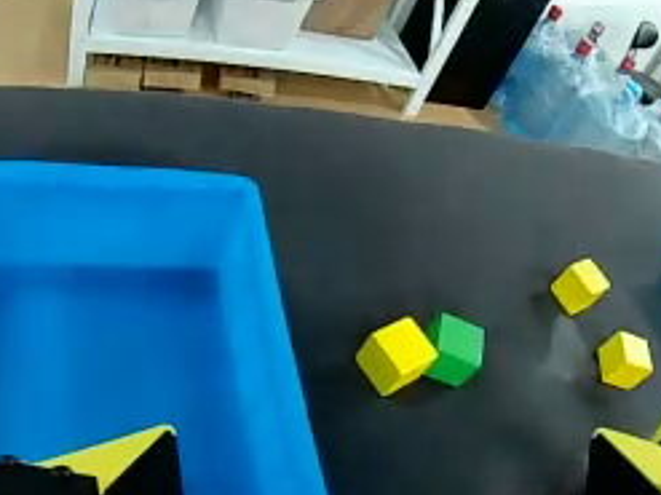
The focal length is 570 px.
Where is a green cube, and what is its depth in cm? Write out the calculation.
Location: (458, 341)
Edge pixels: (453, 386), (457, 317)
Apparent size = √((457 - 453)² + (386 - 317)²) = 69 px
True size ≈ 4.3 cm
Distance from the camera = focal length · true size / apparent size = 570 · 4.3 / 69 = 35.5 cm
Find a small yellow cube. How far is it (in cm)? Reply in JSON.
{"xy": [627, 359], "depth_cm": 38.2}
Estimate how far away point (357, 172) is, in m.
0.44
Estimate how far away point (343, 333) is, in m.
0.34
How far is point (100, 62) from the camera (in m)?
1.43
